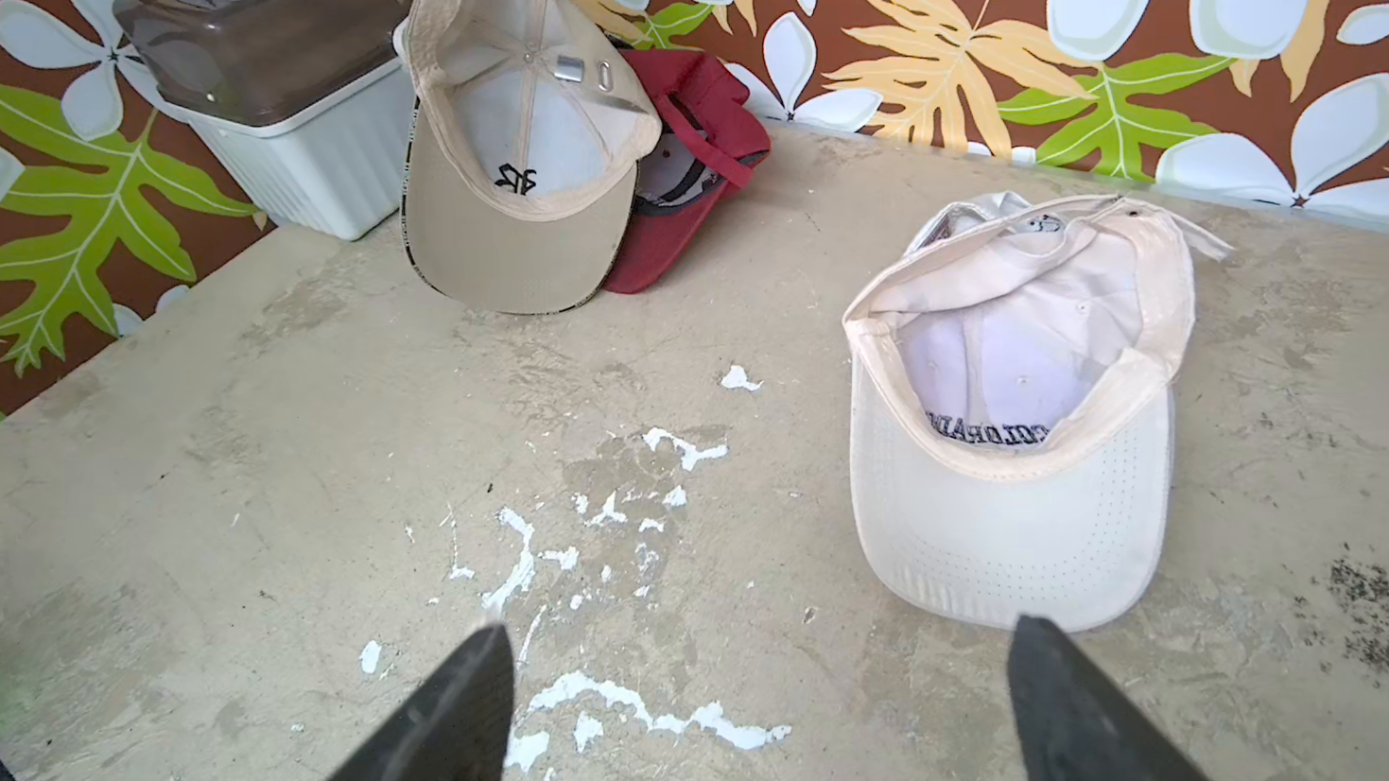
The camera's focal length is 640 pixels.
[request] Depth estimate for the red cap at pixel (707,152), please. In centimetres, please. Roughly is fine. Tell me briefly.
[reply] The range from the camera to the red cap at pixel (707,152) is 58 cm.
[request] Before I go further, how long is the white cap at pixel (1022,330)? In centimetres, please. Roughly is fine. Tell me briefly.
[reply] From one end to the other, the white cap at pixel (1022,330) is roughly 25 cm.
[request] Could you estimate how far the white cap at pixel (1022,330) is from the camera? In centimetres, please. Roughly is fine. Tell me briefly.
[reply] The camera sees the white cap at pixel (1022,330) at a depth of 46 cm.
